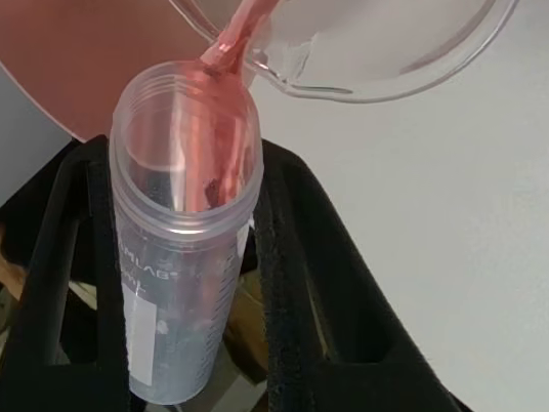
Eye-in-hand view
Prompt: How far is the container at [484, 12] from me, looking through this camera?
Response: Roughly 23.8 centimeters.

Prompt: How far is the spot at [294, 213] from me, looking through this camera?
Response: Roughly 11.2 centimeters.

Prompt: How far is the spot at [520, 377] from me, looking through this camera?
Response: Roughly 37.7 centimeters.

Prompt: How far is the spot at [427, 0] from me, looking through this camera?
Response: Roughly 24.7 centimeters.

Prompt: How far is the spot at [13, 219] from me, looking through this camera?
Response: Roughly 97.4 centimeters.

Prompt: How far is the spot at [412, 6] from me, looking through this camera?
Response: Roughly 25.2 centimeters.

